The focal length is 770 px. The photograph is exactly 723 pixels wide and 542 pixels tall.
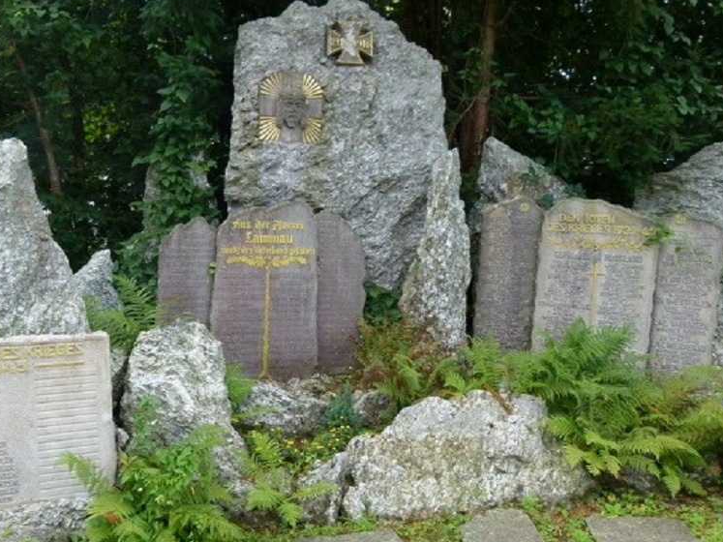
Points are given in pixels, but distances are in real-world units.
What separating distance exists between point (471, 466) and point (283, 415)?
1778 mm

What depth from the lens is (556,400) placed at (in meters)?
6.04

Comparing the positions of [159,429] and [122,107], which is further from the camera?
[122,107]

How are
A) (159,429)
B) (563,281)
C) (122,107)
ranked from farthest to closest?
(122,107) → (563,281) → (159,429)

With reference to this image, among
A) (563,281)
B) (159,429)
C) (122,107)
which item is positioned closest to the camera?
(159,429)

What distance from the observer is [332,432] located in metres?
6.45

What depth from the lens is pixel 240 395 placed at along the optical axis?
6118mm

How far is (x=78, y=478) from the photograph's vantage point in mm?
4784

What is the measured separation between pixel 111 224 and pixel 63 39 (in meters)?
2.20

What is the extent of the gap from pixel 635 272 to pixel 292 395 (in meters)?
3.53

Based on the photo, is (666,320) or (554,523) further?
(666,320)

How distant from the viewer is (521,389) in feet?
19.7

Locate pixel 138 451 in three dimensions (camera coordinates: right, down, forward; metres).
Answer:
(-1.46, 1.18, 4.97)

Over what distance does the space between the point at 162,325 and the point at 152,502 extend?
209 cm

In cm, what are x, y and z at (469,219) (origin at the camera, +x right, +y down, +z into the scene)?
(118, -56, 855)

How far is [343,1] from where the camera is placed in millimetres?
8016

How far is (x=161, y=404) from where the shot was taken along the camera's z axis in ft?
16.9

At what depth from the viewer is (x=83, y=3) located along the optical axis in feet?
28.5

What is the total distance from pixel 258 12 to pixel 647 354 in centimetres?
576

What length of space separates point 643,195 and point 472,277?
7.05ft

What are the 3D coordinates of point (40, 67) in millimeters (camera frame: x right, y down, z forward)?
(-3778, -2395, 8981)

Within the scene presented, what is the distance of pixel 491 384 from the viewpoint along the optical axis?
6.12 metres
